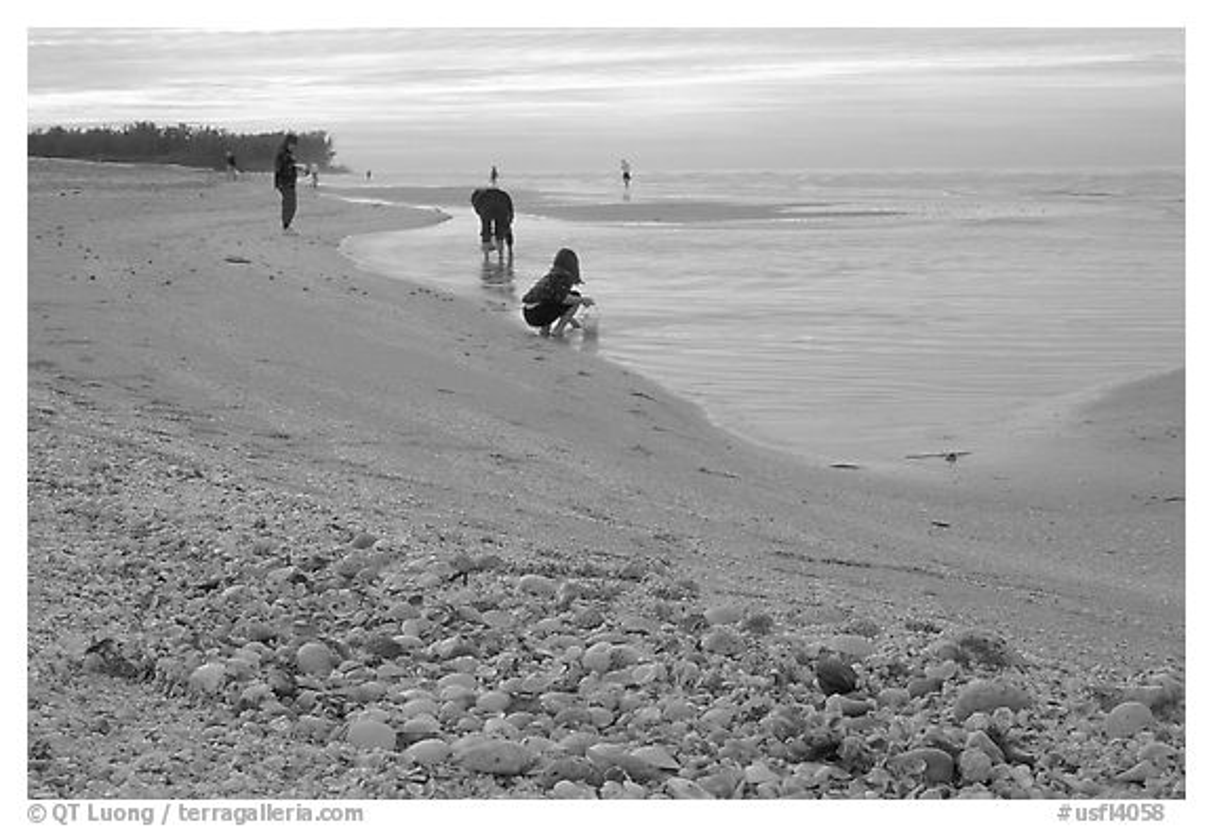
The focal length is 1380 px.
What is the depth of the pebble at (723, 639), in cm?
386.1
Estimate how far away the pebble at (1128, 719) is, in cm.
343.9
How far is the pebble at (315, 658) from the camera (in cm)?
371.1
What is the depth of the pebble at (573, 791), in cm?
310.2
